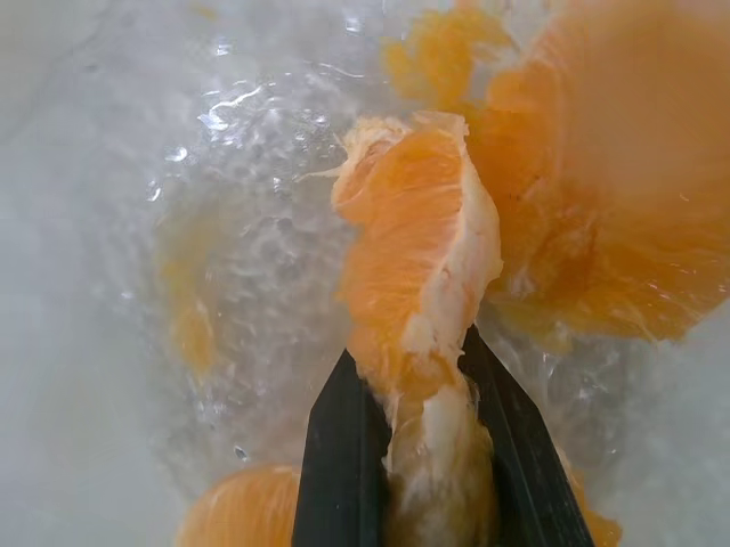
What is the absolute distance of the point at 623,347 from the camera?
0.323 feet

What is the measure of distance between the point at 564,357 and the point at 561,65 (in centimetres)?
6.1

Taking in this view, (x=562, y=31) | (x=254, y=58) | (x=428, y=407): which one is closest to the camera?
(x=428, y=407)

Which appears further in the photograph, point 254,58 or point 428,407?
point 254,58

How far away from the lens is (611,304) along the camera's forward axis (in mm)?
89

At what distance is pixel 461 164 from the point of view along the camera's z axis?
0.07 metres

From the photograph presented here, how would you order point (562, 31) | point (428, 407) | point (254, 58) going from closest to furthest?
point (428, 407)
point (562, 31)
point (254, 58)

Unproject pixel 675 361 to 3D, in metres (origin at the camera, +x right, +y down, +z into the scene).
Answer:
(0.069, 0.020, 0.098)

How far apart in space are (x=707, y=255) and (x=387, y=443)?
69 mm

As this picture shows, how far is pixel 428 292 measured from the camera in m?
0.07

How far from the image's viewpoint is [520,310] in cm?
9.6

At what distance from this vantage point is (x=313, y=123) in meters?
0.11

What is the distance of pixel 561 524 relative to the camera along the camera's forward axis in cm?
5.6

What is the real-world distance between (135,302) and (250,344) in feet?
0.10

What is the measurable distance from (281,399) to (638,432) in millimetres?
86

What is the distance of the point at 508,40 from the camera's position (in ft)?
0.29

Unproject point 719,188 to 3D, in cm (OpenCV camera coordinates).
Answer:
(6.4, -1.5, 8.0)

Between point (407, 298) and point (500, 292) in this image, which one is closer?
point (407, 298)

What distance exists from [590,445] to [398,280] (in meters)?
0.07

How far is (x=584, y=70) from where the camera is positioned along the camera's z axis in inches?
3.18

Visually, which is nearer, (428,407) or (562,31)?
(428,407)

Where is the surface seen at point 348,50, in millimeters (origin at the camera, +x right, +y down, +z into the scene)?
(-4, -52, 105)
